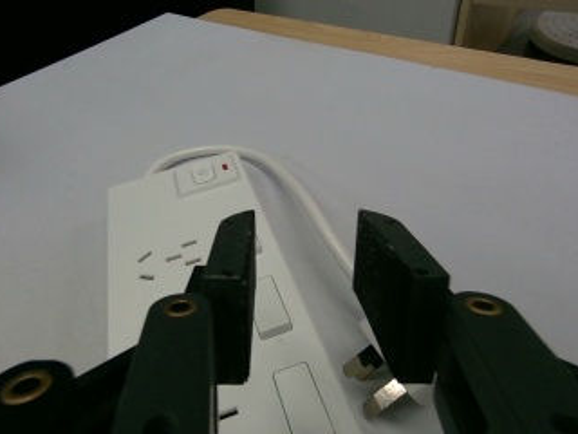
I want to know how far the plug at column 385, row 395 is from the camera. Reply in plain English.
In this image, the depth of the plug at column 385, row 395 is roughly 0.150 m.

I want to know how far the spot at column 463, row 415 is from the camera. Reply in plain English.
In this image, the depth of the spot at column 463, row 415 is roughly 0.065 m.

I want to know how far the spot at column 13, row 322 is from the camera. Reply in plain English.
In this image, the depth of the spot at column 13, row 322 is roughly 0.201 m.

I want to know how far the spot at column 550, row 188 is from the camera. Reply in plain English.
In this image, the depth of the spot at column 550, row 188 is roughly 0.235 m.

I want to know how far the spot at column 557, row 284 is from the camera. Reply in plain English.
In this image, the depth of the spot at column 557, row 284 is roughly 0.189 m.

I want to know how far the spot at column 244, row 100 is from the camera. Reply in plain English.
In this image, the depth of the spot at column 244, row 100 is roughly 0.349 m.

